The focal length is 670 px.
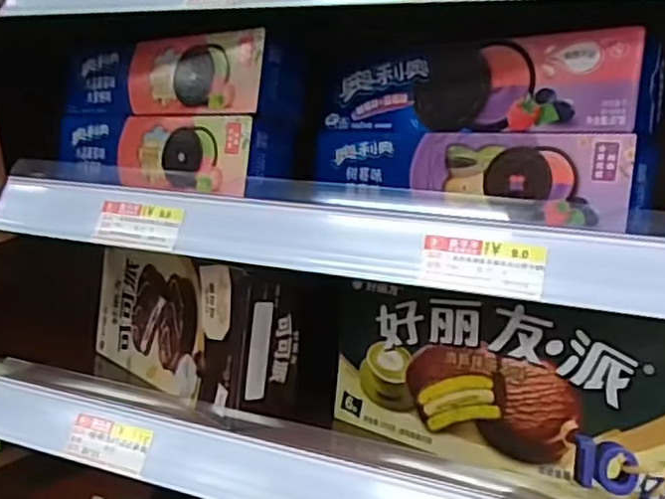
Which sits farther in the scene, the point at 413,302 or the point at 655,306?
the point at 413,302

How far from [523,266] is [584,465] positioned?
120 millimetres

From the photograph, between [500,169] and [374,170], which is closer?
[500,169]

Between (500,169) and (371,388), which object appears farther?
(371,388)

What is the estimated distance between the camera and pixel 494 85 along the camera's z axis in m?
0.392

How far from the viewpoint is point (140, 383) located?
530mm

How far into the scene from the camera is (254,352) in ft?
1.437

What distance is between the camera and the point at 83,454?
17.58 inches

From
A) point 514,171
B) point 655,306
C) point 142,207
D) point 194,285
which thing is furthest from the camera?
point 194,285

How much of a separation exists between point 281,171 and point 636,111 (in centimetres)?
21.1

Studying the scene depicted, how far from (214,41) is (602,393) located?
1.031 ft

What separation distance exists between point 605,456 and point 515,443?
0.051 metres

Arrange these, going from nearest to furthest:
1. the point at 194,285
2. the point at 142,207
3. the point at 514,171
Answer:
the point at 514,171
the point at 142,207
the point at 194,285

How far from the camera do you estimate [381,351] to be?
1.508 ft

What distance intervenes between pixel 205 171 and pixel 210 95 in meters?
0.049

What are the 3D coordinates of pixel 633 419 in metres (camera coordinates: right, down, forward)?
(0.158, 0.090, 0.358)

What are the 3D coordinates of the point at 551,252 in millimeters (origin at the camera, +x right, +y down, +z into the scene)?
(112, 2, 349)

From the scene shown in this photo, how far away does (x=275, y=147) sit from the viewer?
435 mm

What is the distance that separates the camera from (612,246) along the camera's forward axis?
0.346m

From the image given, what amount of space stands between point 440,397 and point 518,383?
2.13 inches

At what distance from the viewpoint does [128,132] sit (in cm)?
48.1

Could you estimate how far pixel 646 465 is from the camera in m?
0.354

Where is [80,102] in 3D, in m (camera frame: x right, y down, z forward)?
(-0.196, -0.114, 0.515)
